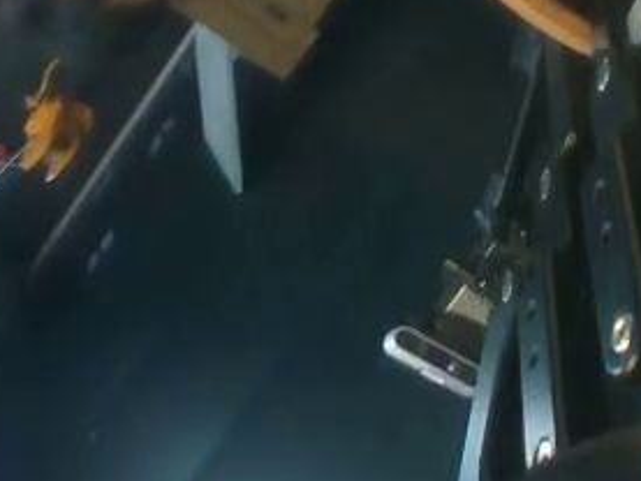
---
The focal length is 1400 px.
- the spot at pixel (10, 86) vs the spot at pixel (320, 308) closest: spot at pixel (320, 308)
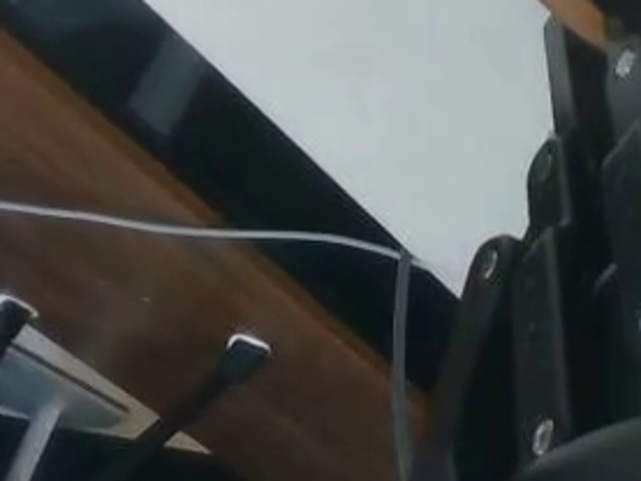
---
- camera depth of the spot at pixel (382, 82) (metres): 0.5
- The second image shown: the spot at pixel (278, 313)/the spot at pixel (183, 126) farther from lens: spot at pixel (278, 313)
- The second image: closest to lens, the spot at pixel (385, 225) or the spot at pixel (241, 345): spot at pixel (385, 225)
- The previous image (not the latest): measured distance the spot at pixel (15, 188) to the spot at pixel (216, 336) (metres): 0.6
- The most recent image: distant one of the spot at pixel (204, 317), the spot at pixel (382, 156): spot at pixel (204, 317)
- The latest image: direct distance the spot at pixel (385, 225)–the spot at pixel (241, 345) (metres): 0.4
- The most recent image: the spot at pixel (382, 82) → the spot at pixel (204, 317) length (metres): 0.5
